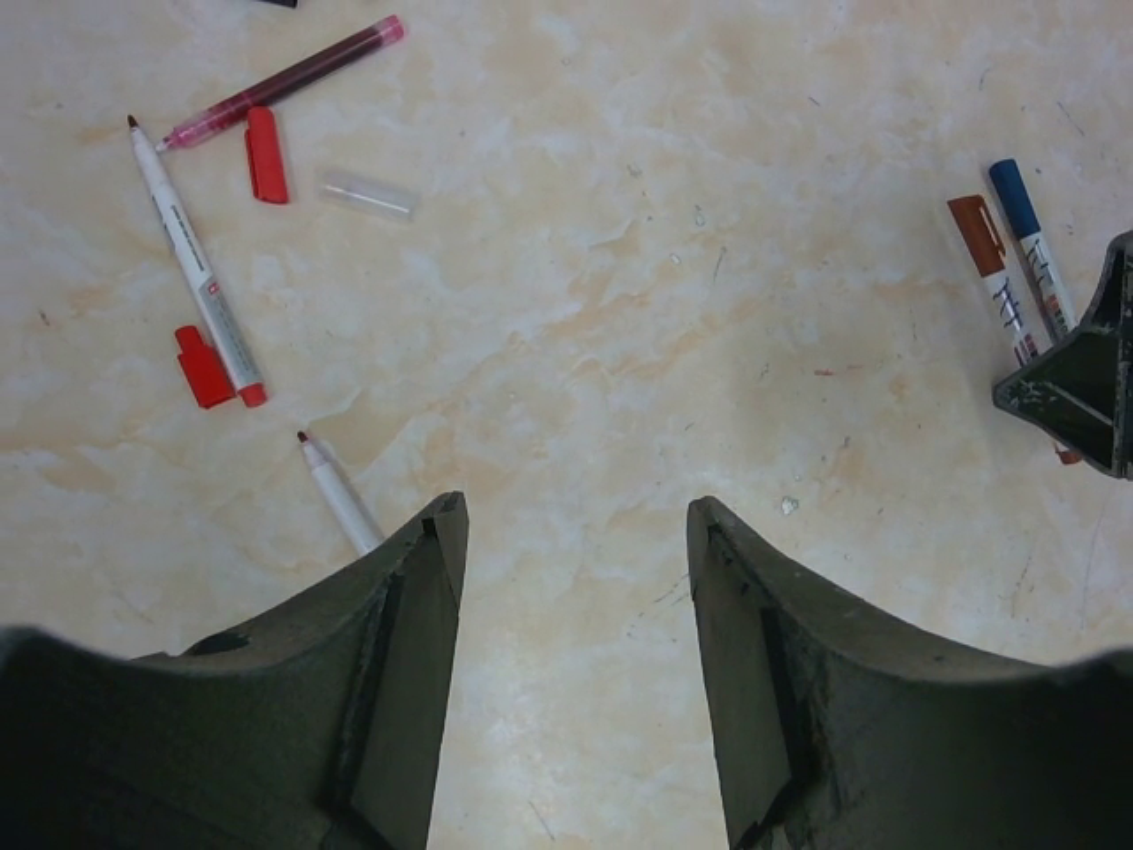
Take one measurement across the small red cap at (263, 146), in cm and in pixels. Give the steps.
Actual size ≈ 4.3 cm
Opposite edges: (258, 106), (271, 203)
Size in the image = sqrt((271 - 258)^2 + (203 - 106)^2) = 98 px
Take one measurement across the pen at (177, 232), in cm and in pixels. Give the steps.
Actual size ≈ 13.3 cm
Opposite edges: (127, 123), (257, 404)
Size in the image = sqrt((257 - 127)^2 + (404 - 123)^2) = 310 px
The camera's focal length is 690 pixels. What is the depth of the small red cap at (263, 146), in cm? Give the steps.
Distance = focal length * actual size / size in the image = 690 * 4.3 / 98 = 30.3 cm
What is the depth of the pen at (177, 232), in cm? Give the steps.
Distance = focal length * actual size / size in the image = 690 * 13.3 / 310 = 29.6 cm
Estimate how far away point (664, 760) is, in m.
0.31
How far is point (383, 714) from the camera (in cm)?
8.7
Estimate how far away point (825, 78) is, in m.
0.35
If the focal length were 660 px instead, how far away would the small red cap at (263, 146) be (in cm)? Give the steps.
Distance = focal length * actual size / size in the image = 660 * 4.3 / 98 = 29.0 cm
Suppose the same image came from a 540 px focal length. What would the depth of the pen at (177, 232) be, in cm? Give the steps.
Distance = focal length * actual size / size in the image = 540 * 13.3 / 310 = 23.2 cm
